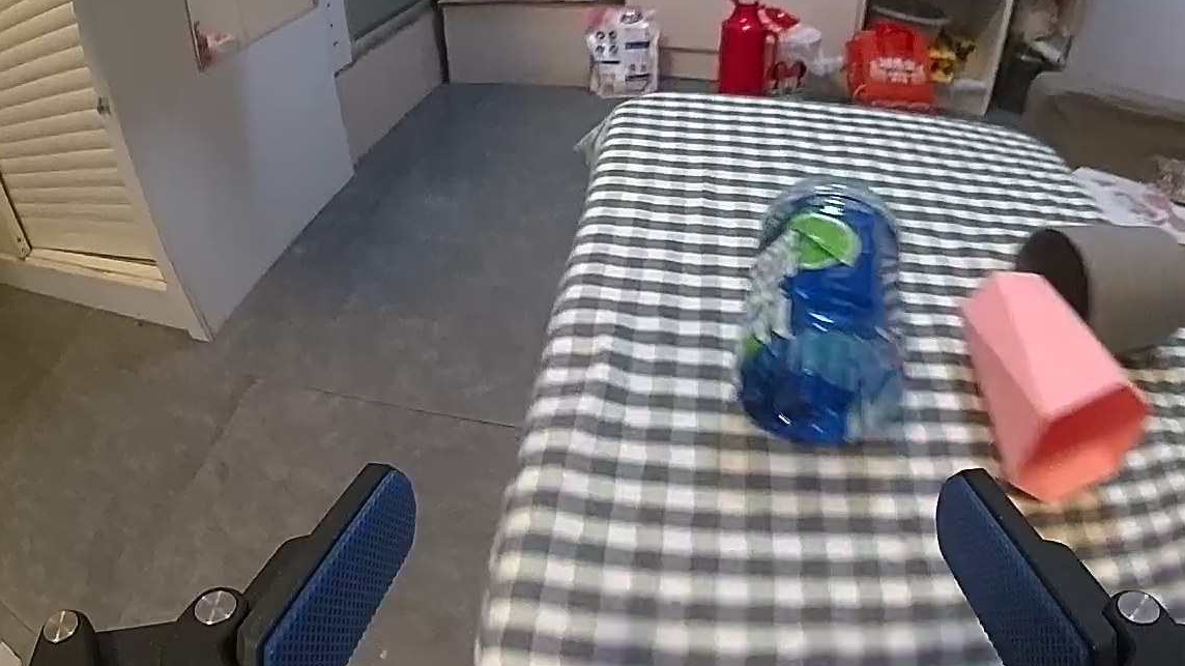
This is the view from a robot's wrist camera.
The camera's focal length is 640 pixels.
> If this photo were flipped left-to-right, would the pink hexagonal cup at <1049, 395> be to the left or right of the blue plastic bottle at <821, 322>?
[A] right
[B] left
B
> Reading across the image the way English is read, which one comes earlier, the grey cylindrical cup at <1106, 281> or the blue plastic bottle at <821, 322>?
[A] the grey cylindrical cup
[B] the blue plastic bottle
B
